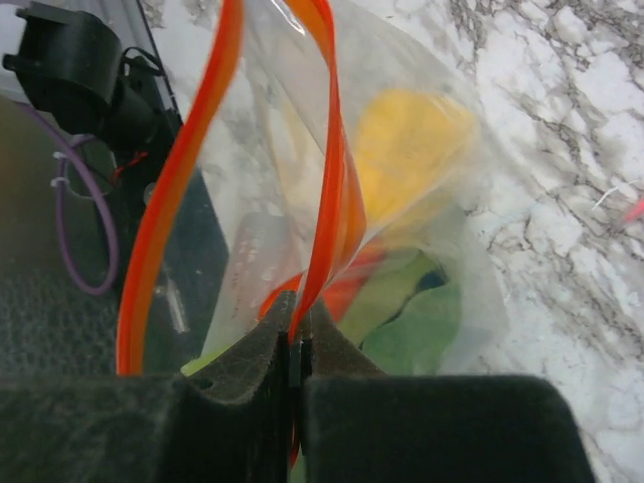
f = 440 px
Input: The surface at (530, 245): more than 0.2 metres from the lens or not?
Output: yes
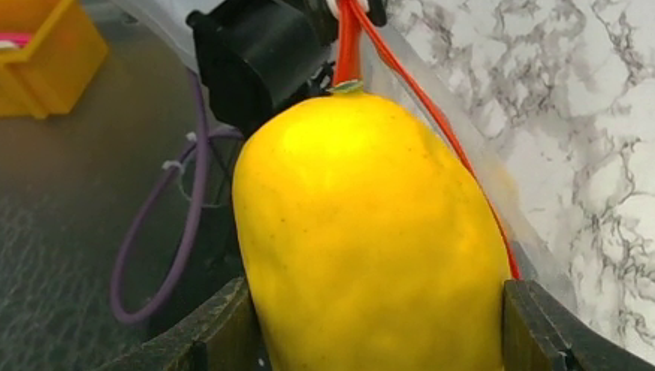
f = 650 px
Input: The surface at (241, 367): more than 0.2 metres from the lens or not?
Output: no
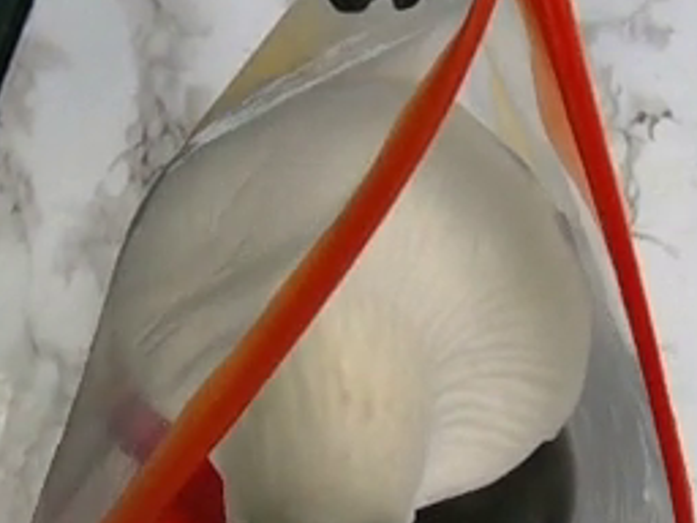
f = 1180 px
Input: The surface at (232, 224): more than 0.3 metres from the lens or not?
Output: no
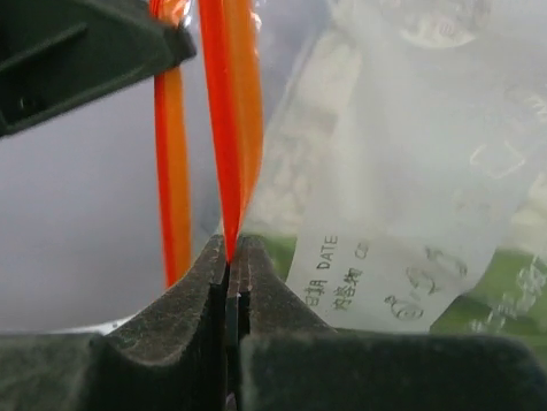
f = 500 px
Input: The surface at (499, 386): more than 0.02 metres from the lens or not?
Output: yes
